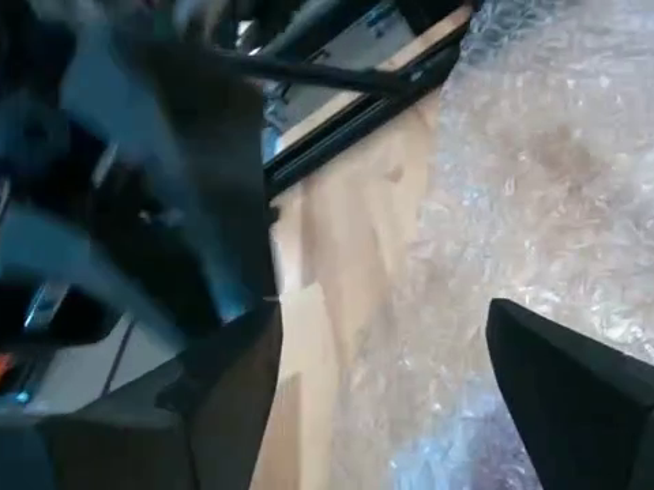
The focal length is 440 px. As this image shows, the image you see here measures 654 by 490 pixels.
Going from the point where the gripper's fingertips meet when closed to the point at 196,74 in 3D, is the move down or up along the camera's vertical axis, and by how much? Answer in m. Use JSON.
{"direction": "up", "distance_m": 0.069}

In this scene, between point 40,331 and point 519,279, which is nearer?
point 40,331

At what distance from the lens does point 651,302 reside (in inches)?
8.24

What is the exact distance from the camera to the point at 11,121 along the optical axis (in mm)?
139

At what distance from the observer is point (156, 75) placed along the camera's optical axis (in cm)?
11.8

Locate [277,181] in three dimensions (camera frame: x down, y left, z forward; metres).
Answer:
(-0.087, 0.068, 0.611)

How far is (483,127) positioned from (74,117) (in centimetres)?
36.0

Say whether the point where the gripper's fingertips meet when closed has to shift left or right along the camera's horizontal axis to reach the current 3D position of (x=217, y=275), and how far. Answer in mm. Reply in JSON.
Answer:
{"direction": "left", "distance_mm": 42}

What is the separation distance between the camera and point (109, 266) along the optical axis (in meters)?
0.123

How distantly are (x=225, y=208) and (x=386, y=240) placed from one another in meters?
0.290

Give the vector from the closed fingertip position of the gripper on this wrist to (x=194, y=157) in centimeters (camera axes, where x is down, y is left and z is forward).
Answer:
(-4.1, 5.0, 0.4)

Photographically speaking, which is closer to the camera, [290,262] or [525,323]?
[525,323]

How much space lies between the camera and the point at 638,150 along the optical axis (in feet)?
0.906

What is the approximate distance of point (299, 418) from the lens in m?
0.316

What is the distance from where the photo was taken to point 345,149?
579 millimetres

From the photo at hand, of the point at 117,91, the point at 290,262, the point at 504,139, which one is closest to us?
the point at 117,91

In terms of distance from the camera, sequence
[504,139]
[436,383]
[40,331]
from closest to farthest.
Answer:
[40,331] < [436,383] < [504,139]

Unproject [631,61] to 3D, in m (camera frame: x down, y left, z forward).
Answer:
(-0.145, -0.242, 0.333)

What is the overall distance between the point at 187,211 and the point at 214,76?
5.2cm

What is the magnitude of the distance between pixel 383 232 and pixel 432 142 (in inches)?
4.71

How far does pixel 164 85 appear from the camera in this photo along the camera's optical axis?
4.66 inches

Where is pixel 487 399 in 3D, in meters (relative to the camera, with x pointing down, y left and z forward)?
(0.084, -0.087, 0.233)

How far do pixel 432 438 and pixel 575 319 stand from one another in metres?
0.102

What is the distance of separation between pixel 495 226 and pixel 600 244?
3.01 inches

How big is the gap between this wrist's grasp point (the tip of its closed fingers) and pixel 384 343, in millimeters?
209

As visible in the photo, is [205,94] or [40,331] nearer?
[205,94]

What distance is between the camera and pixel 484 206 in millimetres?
337
